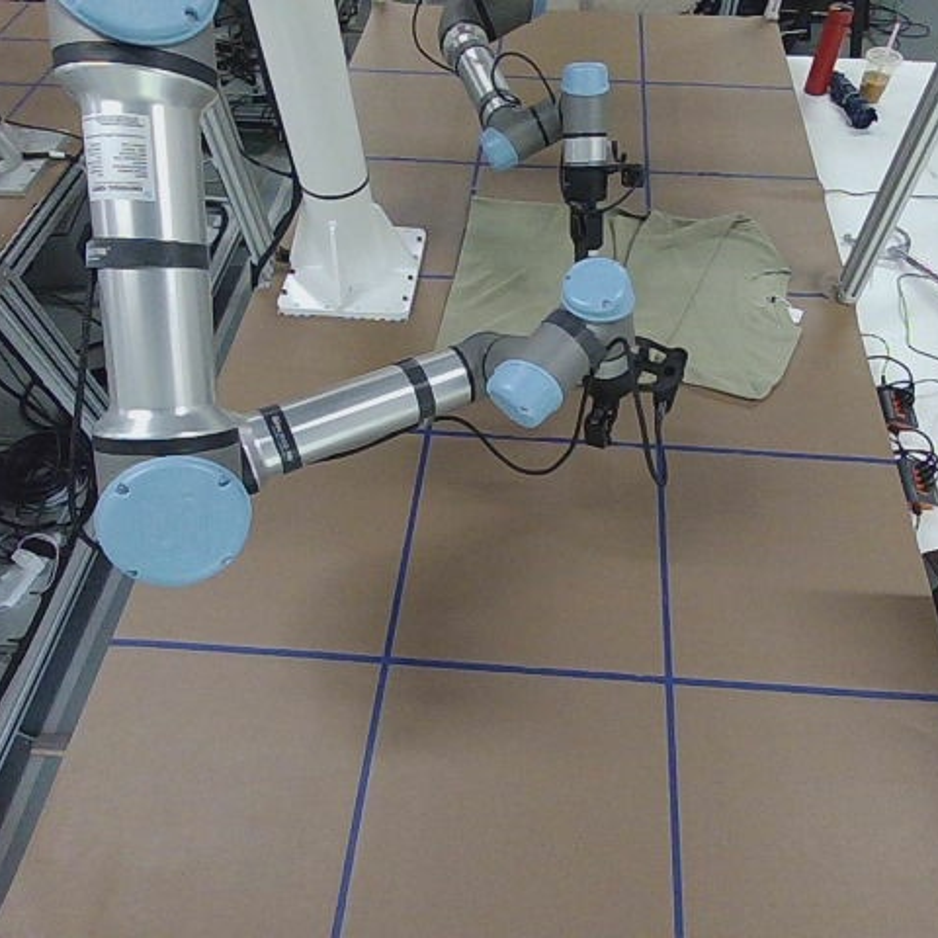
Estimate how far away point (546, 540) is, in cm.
112.7
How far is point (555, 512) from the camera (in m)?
1.156
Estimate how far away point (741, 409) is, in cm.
128.4
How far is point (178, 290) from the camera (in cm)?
58.3
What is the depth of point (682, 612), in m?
1.060
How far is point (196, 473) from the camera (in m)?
0.584
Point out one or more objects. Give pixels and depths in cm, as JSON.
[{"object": "folded dark blue umbrella", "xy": [845, 92], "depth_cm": 202.9}, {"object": "red cylindrical bottle", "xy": [831, 43], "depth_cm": 195.7}, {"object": "iced coffee cup", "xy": [876, 71], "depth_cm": 202.4}, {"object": "long reacher grabber tool", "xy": [899, 249], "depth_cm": 168.6}]
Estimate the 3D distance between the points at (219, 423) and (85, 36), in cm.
29.6
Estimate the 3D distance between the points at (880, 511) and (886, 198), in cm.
54.4
